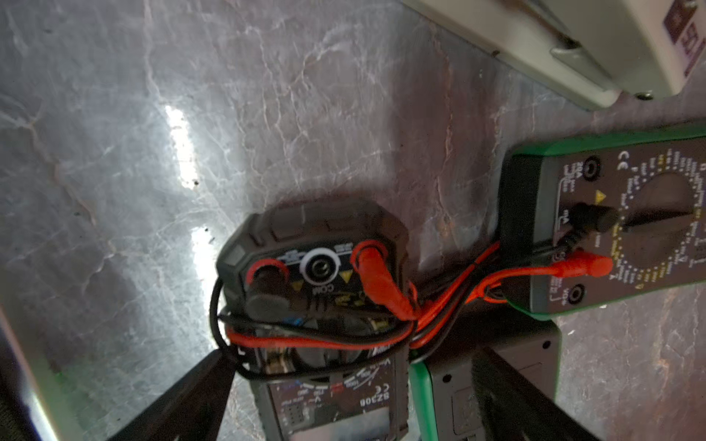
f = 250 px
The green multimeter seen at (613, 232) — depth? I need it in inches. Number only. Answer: 4.5
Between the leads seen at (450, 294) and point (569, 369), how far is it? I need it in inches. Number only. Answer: 6.1
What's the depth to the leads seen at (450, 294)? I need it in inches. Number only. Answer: 5.1
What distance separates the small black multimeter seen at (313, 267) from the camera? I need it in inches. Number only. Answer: 3.6
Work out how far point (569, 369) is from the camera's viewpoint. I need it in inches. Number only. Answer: 7.6
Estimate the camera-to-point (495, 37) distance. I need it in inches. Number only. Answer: 4.2
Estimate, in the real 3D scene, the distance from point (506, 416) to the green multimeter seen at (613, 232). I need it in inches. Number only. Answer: 3.8
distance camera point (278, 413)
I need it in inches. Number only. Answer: 4.0
